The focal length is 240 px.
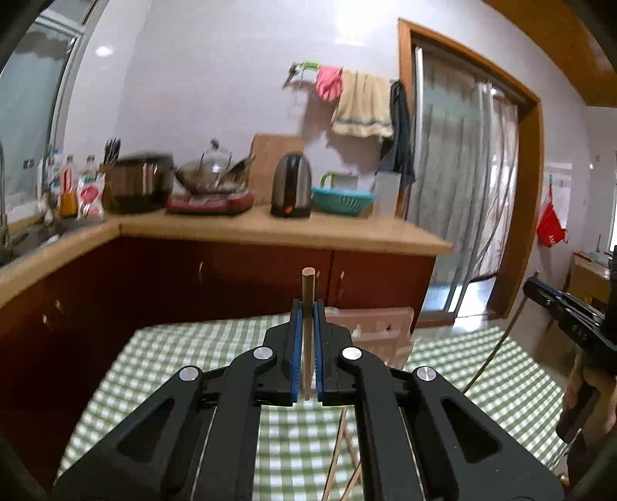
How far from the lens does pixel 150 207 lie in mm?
761

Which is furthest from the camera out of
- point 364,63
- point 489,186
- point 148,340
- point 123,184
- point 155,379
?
point 489,186

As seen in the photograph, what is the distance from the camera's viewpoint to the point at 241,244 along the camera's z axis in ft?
2.195

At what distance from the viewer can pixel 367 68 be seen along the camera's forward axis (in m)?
0.992

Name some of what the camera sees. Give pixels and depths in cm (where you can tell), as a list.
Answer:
- wooden counter [289, 227]: 69.6 cm
- pale pink slotted utensil basket [380, 328]
- wooden chopstick [308, 283]: 10.9 cm
- green-and-white checked cloth [173, 354]: 39.0 cm

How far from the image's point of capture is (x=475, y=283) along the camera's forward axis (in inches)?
71.01

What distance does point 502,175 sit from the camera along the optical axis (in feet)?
4.860

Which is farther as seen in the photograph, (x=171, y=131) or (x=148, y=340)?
(x=171, y=131)

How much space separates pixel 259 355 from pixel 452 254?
188.6cm

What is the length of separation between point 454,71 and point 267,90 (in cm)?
142.7

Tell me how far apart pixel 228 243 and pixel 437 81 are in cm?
180.1

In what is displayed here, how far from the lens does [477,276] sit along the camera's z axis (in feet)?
5.807

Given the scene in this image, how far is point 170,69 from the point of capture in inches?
35.39

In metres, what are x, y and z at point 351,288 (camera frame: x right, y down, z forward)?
(0.135, 0.125, 0.736)

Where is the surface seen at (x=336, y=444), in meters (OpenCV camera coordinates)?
(0.040, 0.283, 0.255)

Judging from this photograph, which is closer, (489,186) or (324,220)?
(324,220)

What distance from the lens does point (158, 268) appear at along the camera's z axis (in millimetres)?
673

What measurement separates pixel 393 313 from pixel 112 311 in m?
0.830
